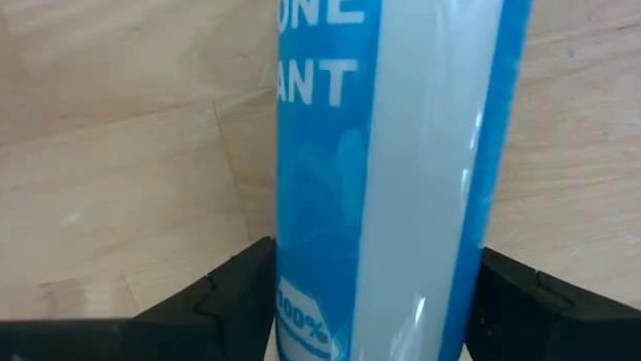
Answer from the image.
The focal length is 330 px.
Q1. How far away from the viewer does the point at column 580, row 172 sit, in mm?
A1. Close to 96 mm.

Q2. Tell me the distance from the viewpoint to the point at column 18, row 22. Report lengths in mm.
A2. I'd estimate 89 mm.

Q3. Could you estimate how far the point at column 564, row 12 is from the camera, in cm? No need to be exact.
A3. Estimated at 8 cm.

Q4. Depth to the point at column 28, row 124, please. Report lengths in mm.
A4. It's 98 mm away.

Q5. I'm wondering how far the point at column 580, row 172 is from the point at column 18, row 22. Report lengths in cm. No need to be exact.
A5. It comes to 16 cm.

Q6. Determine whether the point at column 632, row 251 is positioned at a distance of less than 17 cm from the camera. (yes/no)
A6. Yes.

